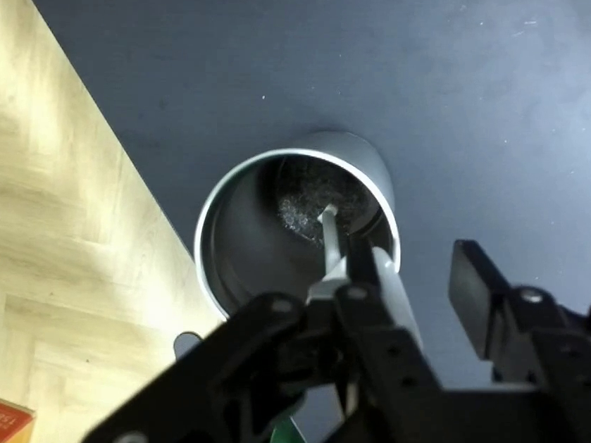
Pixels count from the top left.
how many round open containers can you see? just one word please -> one
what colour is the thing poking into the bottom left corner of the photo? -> orangey red
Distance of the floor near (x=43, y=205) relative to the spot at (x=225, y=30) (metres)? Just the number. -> 1.03
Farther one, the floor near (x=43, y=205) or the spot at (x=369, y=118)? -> floor near (x=43, y=205)
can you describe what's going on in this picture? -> a black gripper reaches in from the bottom, with a pale stick-like thing pointing down into a round, open container. the container sits on a dark surface, and there's a wood-patterned surface off to the left.
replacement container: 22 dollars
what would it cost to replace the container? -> 22 dollars
